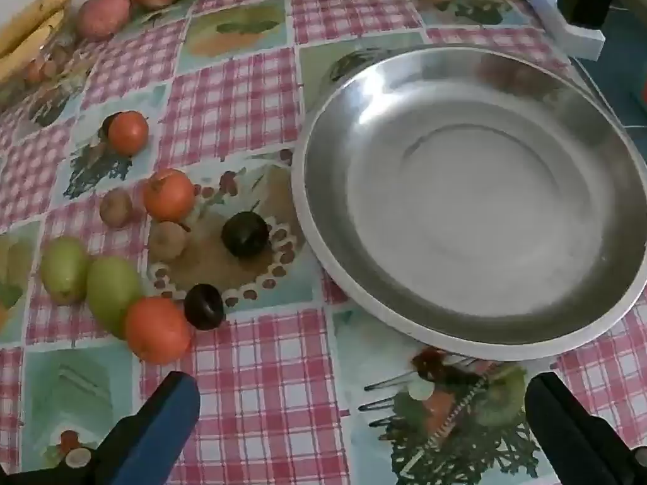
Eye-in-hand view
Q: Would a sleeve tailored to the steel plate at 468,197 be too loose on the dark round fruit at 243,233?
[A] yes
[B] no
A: [A] yes
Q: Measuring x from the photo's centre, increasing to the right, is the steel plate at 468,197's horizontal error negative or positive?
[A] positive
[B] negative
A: [A] positive
